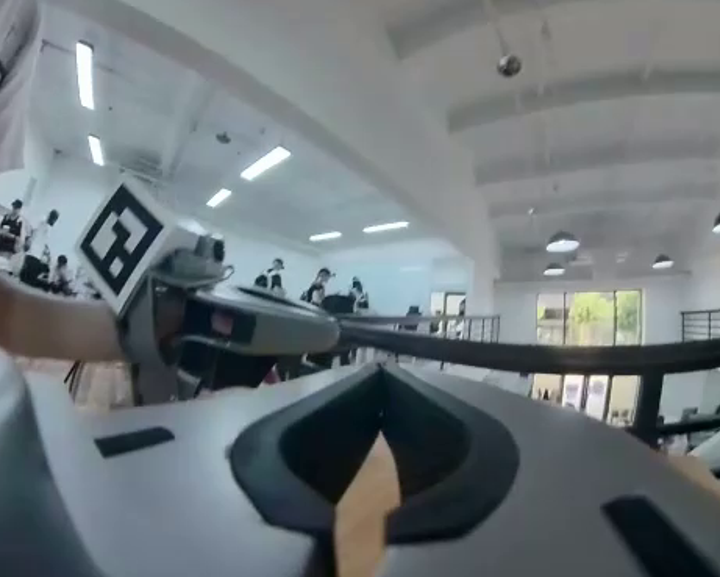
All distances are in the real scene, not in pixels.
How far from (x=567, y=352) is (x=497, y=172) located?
418.9 cm

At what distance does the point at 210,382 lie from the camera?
15.0 centimetres

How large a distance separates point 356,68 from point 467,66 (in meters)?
1.436

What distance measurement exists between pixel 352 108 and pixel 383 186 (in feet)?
2.515

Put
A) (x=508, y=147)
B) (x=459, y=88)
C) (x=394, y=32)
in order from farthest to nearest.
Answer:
1. (x=508, y=147)
2. (x=459, y=88)
3. (x=394, y=32)

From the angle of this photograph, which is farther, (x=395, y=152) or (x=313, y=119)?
(x=395, y=152)

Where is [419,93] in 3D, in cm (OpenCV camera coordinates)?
(68.7, -232.2, 218.1)

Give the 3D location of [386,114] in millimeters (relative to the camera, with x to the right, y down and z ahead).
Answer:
(223, -1579, 1793)

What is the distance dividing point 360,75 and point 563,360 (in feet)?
7.424

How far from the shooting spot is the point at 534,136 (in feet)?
8.271

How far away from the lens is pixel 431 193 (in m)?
2.565

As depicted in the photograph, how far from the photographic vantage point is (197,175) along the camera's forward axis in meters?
4.529

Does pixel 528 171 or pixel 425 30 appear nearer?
pixel 425 30

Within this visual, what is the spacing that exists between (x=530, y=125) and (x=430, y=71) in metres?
1.697

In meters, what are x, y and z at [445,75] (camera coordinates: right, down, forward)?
(0.976, -2.444, 1.957)

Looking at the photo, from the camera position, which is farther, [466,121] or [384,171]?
[466,121]

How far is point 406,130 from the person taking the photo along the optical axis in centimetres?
205.5

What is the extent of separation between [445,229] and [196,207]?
18.587ft

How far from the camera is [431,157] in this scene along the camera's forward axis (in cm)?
250.7

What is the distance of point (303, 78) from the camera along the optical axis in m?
1.151

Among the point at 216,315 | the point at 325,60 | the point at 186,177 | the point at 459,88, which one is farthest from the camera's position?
the point at 186,177

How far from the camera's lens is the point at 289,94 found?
111.6cm

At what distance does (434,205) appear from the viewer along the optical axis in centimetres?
264.7
